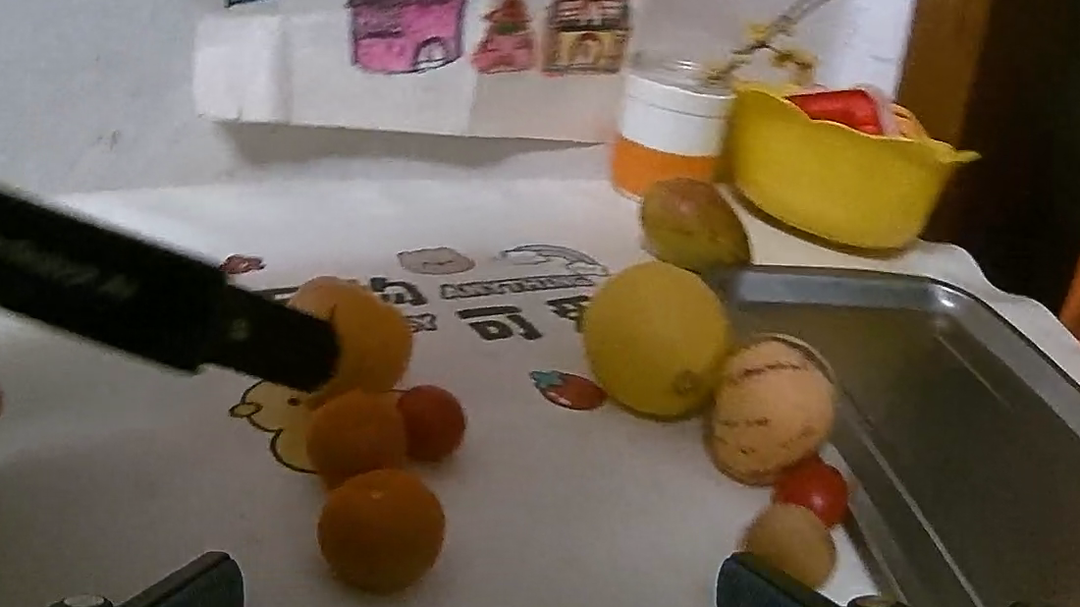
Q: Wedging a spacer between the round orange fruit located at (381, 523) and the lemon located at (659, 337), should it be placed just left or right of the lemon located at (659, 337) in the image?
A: left
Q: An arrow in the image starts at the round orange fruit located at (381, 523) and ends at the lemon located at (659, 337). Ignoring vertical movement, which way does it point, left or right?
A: right
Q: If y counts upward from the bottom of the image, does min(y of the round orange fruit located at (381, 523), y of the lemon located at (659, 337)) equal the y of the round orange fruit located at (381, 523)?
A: yes
